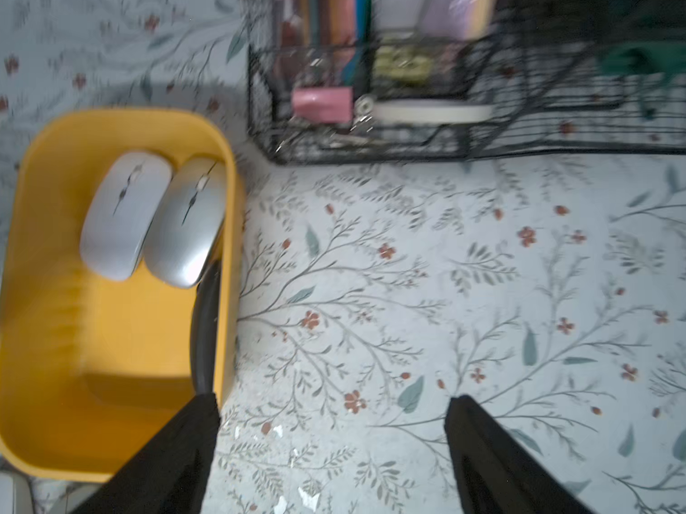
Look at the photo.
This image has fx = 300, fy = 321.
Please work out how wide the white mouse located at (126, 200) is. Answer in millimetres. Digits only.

55

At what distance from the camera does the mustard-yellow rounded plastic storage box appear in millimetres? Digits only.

271

